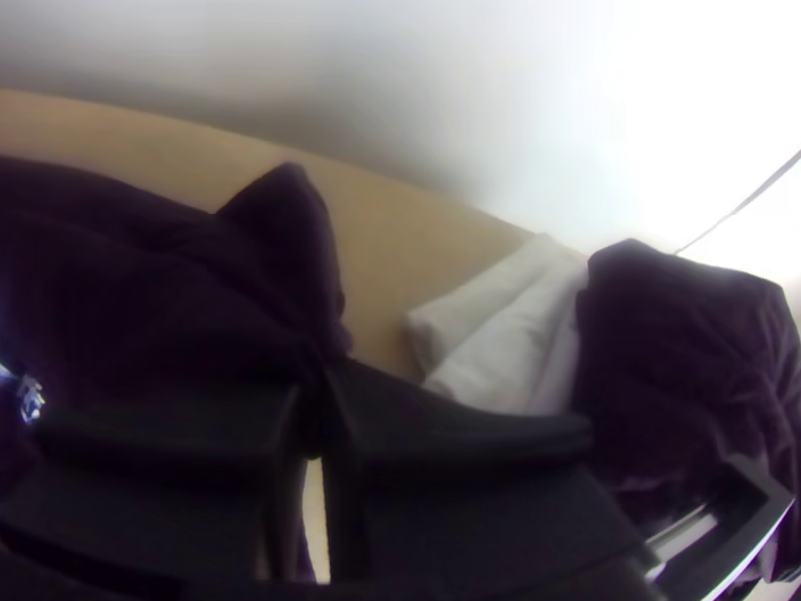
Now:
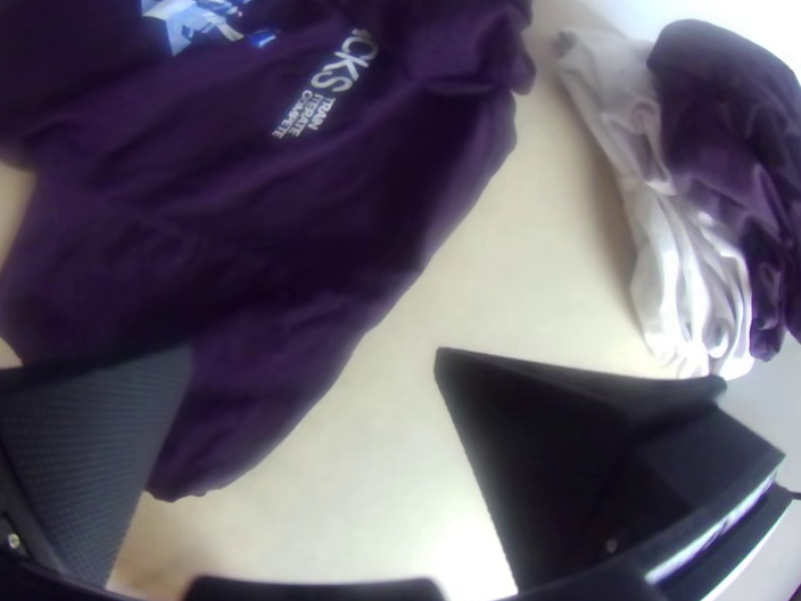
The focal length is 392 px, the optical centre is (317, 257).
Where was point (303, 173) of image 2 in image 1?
out of view
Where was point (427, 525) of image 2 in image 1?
out of view
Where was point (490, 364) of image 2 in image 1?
on the gripper
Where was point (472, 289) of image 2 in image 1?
out of view
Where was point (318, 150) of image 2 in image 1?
out of view
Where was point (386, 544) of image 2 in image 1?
out of view
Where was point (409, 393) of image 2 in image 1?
out of view
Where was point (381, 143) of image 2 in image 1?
out of view
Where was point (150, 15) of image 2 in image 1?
out of view
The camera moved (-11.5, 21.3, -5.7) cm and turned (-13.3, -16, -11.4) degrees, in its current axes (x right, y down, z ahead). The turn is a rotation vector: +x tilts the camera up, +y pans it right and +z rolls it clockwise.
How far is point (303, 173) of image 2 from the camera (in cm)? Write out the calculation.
Match in image 1: out of view, so can't triangulate
Depth ~ 23.3 cm
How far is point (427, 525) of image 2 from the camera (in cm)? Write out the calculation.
Match in image 1: out of view, so can't triangulate
Depth ~ 19.9 cm
